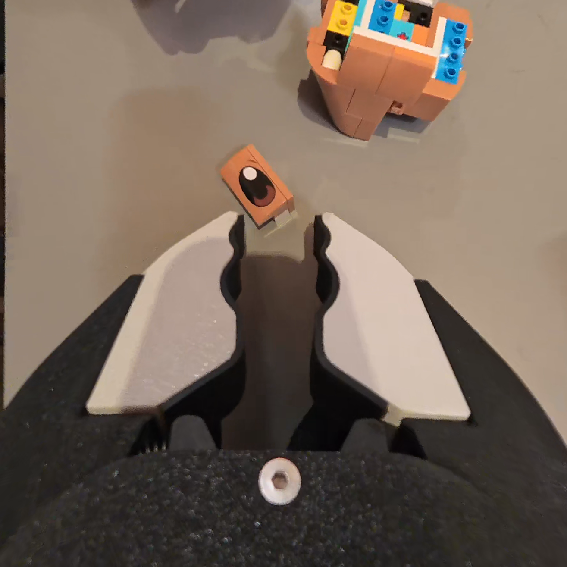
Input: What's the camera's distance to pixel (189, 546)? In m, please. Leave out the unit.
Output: 0.048
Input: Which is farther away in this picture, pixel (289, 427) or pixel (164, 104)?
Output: pixel (164, 104)
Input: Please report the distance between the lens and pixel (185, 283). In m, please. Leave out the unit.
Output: 0.092
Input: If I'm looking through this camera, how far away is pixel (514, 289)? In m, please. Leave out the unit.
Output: 0.147
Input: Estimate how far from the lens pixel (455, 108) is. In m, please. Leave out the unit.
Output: 0.161
